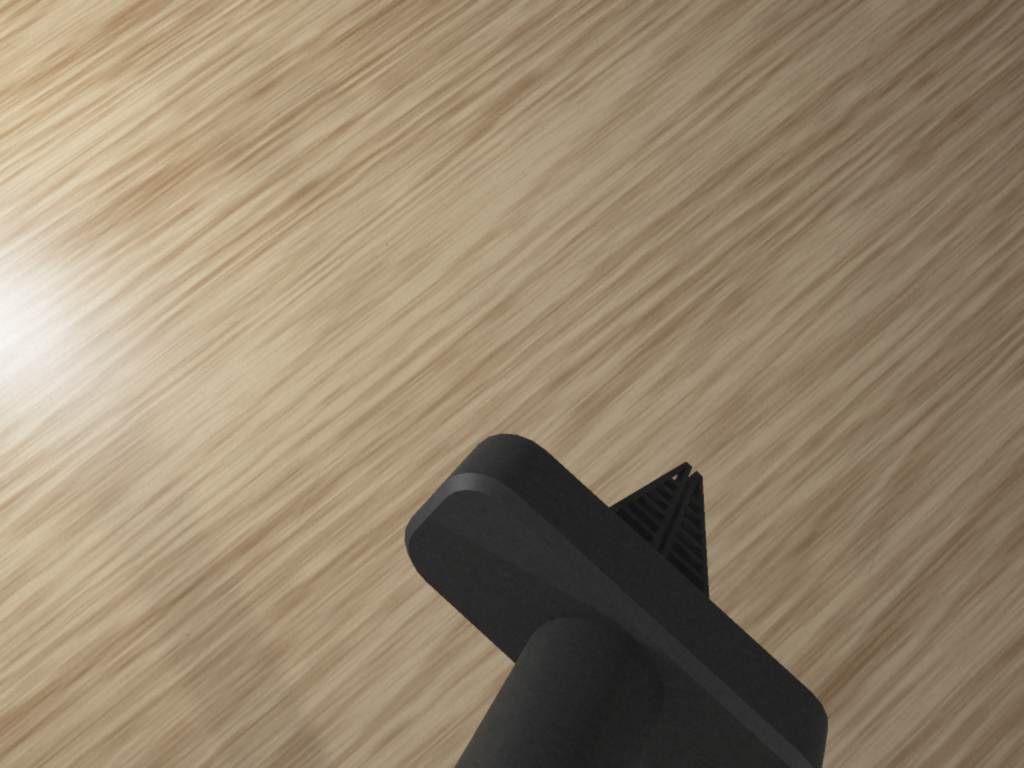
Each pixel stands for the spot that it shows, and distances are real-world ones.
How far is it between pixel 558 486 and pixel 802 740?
0.320 ft

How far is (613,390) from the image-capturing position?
0.532 metres

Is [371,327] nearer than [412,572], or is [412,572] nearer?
[412,572]

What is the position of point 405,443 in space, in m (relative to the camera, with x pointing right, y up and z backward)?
(-0.066, -0.037, -0.525)

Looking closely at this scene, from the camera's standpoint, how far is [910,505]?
20.25 inches

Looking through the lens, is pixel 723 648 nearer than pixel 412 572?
Yes

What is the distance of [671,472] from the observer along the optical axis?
0.324 meters

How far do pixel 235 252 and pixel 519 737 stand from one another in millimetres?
432

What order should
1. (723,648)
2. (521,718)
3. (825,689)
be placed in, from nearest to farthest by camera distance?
(521,718)
(723,648)
(825,689)

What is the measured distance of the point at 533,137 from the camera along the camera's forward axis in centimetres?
57.6

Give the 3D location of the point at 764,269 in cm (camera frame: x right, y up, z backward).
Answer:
(16.3, 7.4, -55.2)

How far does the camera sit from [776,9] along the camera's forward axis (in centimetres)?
60.0

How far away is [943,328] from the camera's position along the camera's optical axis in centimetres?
54.2

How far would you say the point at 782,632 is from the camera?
0.497 m

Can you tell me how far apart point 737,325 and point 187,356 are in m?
0.349

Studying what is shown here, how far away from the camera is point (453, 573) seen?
0.842 feet

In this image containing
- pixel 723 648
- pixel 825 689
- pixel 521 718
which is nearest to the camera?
pixel 521 718

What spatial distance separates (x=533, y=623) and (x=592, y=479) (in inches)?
10.67

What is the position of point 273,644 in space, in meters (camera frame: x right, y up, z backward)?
(-0.139, -0.151, -0.496)

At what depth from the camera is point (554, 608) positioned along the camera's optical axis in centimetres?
24.5

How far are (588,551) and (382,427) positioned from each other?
307mm

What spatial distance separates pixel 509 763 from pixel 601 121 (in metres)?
0.469
